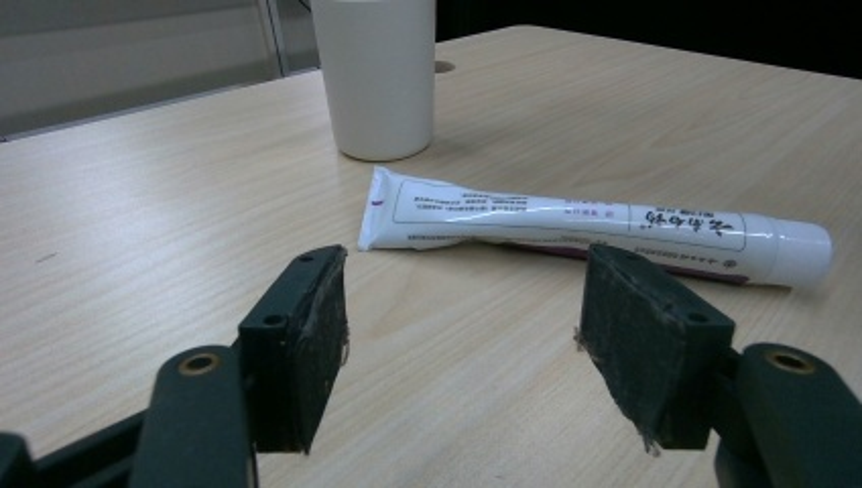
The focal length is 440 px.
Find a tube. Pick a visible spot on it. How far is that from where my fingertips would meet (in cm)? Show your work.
Where the fingertips would meet: pixel (470, 269), depth ≈ 11.2 cm
Tube: pixel (588, 222), depth ≈ 18.3 cm
Ahead = object depth - fingertip depth = 18.3 - 11.2 = 7.1 cm
Right of the fingertips ≈ 5.6 cm
Down from the fingertips ≈ -1.5 cm
Total distance = √(ahead² + right² + down²) = √(7.1² + 5.6² + (-1.5)²) = 9.2 cm
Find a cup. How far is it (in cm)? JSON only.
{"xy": [377, 78], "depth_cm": 25.6}
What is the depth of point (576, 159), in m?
0.286
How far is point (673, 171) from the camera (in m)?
0.272
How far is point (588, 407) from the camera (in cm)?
14.5
